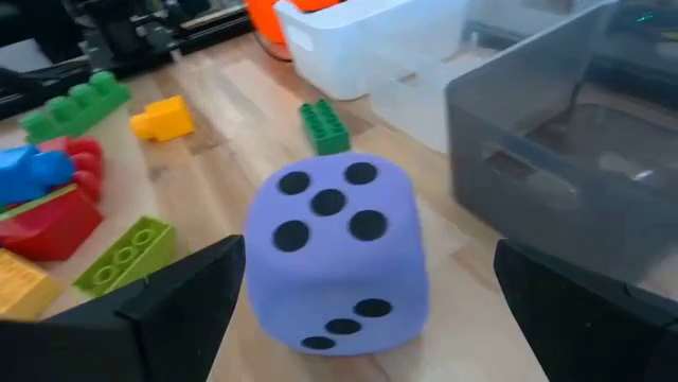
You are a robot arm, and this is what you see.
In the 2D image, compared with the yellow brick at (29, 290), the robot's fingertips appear higher.
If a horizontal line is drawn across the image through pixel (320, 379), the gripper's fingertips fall above it.
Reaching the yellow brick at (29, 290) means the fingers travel 8.4 inches to the left, 3.3 inches down and 3.6 inches forward.
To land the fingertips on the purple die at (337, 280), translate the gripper 0.4 inches to the left, 0.9 inches down and 0.6 inches forward.
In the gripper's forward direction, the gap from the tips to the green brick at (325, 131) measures 8.2 inches.
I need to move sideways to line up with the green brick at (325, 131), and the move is 0.9 inches to the left.
